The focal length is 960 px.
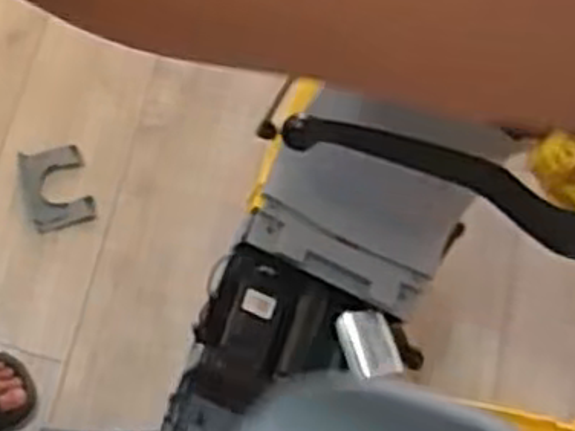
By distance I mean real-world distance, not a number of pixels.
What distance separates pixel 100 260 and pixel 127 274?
0.047 meters

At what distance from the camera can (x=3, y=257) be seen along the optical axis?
1394 mm

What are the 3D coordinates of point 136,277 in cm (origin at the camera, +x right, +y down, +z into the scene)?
(-22.1, 9.2, 141.7)

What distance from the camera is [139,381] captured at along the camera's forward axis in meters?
1.354

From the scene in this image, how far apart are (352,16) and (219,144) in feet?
4.149

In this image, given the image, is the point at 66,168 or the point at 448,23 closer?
the point at 448,23

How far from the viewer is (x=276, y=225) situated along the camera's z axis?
1.193 meters

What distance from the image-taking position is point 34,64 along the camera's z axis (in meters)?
1.490

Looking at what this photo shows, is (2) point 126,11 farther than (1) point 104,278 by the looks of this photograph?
No

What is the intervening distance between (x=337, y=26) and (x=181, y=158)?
1.267 meters

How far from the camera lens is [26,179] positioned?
1.438 meters

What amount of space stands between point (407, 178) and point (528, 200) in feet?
2.378

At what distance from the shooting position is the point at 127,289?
1.408 metres

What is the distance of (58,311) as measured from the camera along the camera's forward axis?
138.1 centimetres

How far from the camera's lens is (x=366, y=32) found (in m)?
0.216

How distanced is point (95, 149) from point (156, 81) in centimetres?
14.2

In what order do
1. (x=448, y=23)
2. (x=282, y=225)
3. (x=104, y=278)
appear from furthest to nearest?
(x=104, y=278) > (x=282, y=225) > (x=448, y=23)

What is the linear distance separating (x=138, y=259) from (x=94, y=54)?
33.5 cm

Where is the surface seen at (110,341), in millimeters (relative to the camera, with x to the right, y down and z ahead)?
(-252, 182, 1373)

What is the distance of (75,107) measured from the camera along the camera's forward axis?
4.833 feet

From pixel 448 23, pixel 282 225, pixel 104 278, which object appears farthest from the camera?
pixel 104 278

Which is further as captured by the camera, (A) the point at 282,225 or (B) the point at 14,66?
(B) the point at 14,66

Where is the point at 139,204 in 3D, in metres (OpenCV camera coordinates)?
(-0.221, -0.017, 1.451)
